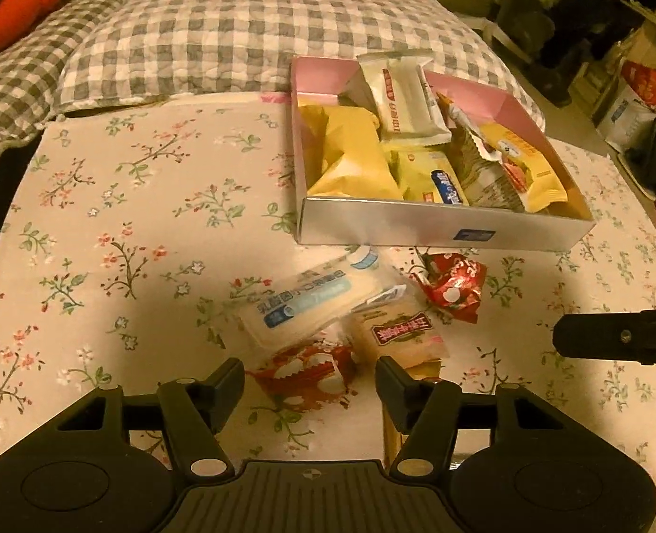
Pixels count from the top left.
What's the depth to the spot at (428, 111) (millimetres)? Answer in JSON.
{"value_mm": 245}
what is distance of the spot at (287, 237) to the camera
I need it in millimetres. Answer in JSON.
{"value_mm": 235}
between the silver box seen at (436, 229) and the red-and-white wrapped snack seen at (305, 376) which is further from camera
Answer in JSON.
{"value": "silver box"}
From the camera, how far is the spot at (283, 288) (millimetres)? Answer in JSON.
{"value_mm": 206}
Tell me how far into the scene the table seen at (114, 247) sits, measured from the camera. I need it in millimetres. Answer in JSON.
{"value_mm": 207}
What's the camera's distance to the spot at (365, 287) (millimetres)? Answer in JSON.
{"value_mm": 205}
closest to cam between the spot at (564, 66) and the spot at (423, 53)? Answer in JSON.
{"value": "spot at (423, 53)"}
